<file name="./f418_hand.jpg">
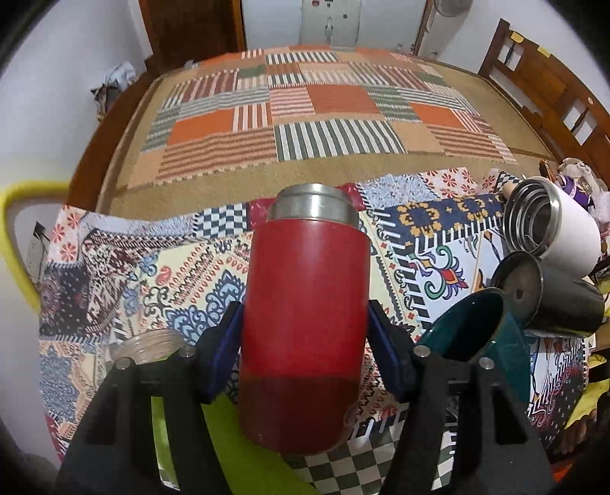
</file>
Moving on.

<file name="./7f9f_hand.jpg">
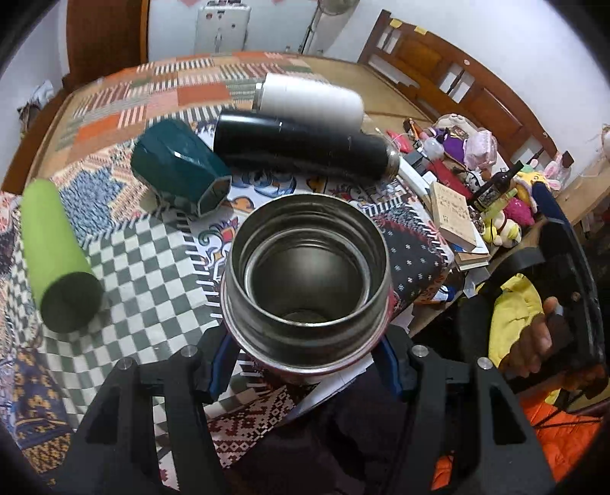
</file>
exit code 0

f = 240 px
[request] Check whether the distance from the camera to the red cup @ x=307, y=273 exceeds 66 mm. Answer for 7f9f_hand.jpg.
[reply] Yep
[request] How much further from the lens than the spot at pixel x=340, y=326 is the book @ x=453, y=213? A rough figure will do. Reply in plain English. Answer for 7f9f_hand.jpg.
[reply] The book @ x=453, y=213 sits deeper in the scene than the spot at pixel x=340, y=326, by 382 mm.
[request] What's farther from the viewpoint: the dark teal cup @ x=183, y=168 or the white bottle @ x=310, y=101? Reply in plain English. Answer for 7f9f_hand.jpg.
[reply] Of the dark teal cup @ x=183, y=168 and the white bottle @ x=310, y=101, the camera is farther from the white bottle.
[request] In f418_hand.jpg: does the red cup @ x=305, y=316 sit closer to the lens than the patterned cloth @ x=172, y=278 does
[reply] Yep
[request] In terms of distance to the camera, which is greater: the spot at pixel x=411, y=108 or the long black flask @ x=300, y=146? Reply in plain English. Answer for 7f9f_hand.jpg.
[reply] Looking at the spot at pixel x=411, y=108 and the long black flask @ x=300, y=146, the one further back is the spot at pixel x=411, y=108.
